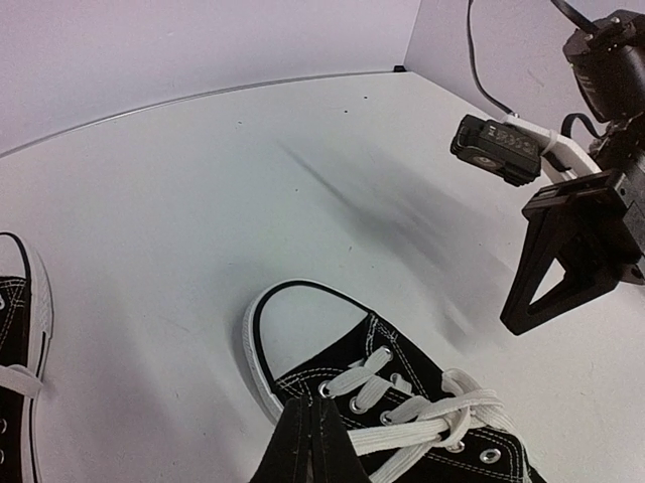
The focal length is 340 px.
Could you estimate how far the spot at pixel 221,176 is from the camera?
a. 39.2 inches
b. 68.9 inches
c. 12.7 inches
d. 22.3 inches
c.
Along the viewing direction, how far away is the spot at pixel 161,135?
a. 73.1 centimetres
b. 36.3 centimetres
b.
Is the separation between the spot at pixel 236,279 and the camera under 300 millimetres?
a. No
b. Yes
b.
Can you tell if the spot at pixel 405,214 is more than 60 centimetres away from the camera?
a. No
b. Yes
a.
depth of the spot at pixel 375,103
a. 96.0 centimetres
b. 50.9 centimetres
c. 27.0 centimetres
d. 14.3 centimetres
b.
